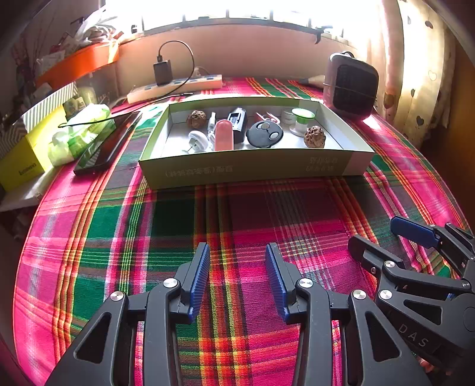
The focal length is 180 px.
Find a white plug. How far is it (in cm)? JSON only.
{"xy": [198, 139], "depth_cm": 18.7}
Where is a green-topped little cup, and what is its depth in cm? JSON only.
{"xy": [302, 118], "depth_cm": 21.2}
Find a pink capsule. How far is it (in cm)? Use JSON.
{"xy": [223, 135], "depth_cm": 17.4}
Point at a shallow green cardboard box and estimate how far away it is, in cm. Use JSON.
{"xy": [255, 169], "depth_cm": 16.4}
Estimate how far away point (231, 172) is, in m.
0.16
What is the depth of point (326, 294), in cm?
6.7
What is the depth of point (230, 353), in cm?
8.3
